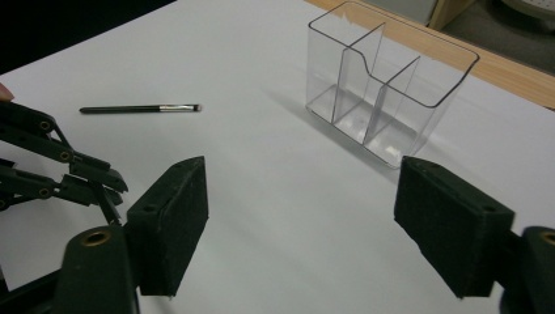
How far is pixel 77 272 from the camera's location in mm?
56

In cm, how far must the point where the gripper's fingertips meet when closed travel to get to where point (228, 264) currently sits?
15.1

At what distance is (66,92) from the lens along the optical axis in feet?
1.20

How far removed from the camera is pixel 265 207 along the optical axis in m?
0.26

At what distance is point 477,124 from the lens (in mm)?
304

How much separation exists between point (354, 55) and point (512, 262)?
0.642 ft

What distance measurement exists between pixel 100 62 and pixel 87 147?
15.7cm

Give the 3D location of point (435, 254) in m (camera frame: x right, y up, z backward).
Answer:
(0.045, -0.027, -0.080)

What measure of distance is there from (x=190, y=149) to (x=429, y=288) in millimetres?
250

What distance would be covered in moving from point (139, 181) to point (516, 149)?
379mm

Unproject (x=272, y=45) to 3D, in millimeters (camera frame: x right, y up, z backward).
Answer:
(-5, 161, -406)

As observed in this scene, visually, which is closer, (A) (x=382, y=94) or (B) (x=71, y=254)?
(B) (x=71, y=254)

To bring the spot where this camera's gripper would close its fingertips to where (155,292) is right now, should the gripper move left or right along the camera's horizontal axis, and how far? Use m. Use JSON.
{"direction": "left", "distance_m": 0.040}

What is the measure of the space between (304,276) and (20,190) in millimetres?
204

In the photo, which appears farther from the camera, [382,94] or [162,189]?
[382,94]

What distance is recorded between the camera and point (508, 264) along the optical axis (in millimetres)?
64

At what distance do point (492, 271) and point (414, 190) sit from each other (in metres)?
0.03

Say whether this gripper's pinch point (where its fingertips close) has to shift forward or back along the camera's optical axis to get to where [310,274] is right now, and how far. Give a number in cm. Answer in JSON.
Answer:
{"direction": "forward", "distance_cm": 11.3}

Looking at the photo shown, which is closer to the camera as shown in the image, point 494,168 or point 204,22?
point 494,168

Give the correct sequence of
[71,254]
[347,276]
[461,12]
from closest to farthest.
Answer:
[71,254]
[347,276]
[461,12]

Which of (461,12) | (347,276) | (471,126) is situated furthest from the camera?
(461,12)

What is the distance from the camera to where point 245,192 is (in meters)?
0.27

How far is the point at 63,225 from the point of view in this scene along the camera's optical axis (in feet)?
0.84

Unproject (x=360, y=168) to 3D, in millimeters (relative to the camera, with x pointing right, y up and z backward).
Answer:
(83, -10, -280)

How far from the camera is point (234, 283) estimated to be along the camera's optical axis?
22.3cm

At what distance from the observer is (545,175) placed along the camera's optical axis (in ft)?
0.87

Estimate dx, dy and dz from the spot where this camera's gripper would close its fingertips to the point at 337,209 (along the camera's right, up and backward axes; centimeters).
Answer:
(4.6, -3.9, -14.3)
